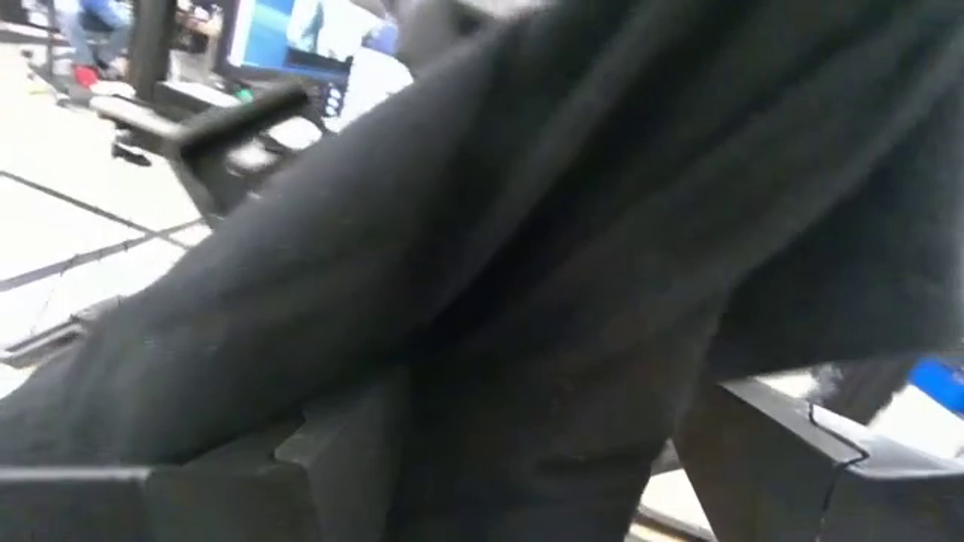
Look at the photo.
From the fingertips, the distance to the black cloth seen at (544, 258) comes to four centimetres.
